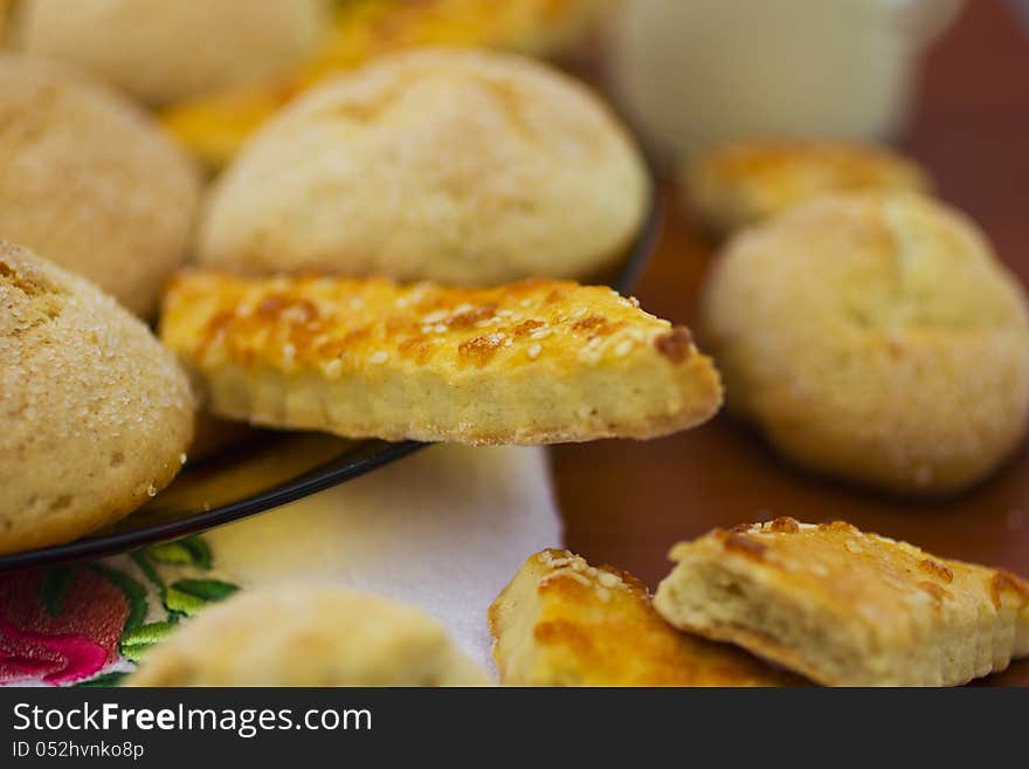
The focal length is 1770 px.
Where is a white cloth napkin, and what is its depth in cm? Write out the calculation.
Position in the image: (412, 533)
Opposite edges: (215, 554), (559, 519)
Size in the image = √((559 − 215)² + (554 − 519)²) = 346 px
True size ≈ 5.5 cm
Distance from the camera = focal length × true size ÷ size in the image = 1770 × 5.5 ÷ 346 = 28.1 cm
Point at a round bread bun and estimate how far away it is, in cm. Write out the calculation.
Position in the image: (434, 176)
Opposite edges: (209, 197), (641, 162)
Size in the image = √((641 − 209)² + (197 − 162)²) = 433 px
True size ≈ 7.5 cm
Distance from the camera = focal length × true size ÷ size in the image = 1770 × 7.5 ÷ 433 = 30.7 cm
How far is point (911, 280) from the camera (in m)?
0.318
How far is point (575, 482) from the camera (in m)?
0.312
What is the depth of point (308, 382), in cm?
27.0
